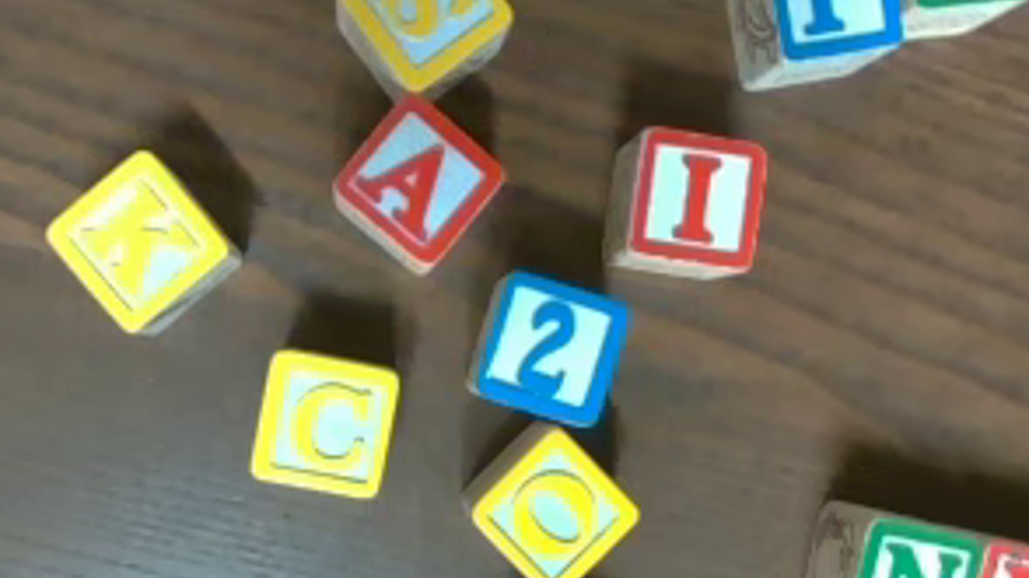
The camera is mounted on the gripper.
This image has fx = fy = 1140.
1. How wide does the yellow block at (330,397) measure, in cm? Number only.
2.9
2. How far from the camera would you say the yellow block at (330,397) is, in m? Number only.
0.257
